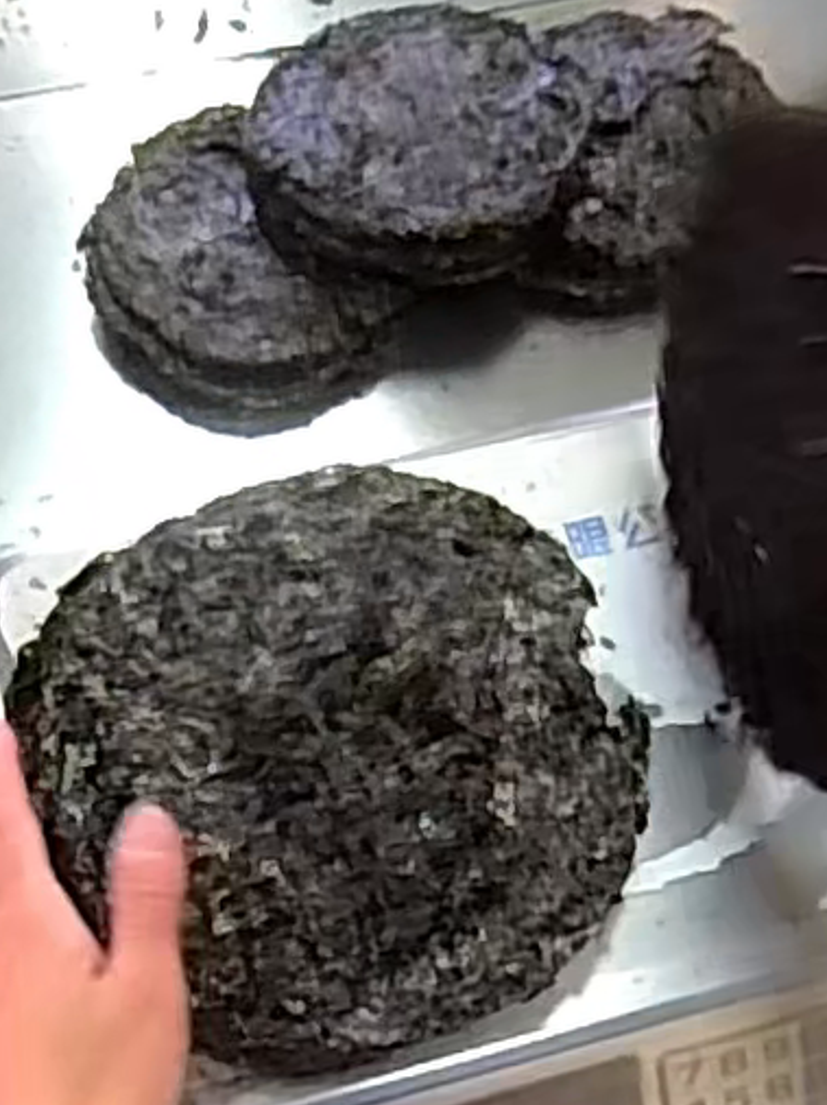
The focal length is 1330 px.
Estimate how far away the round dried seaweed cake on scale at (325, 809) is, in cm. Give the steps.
Endpoints: (46, 842), (597, 598)
Actual span: about 20.6 cm
Apparent span = sqrt((597 - 46)^2 + (842 - 598)^2) = 603 px
Distance from the camera = focal length * actual span / apparent span = 1330 * 20.6 / 603 = 45.4 cm
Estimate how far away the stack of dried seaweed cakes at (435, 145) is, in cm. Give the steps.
Endpoints: (241, 141), (582, 141)
Actual span: about 21.4 cm
Apparent span = 582 - 241 = 341 px
Distance from the camera = focal length * actual span / apparent span = 1330 * 21.4 / 341 = 83.5 cm
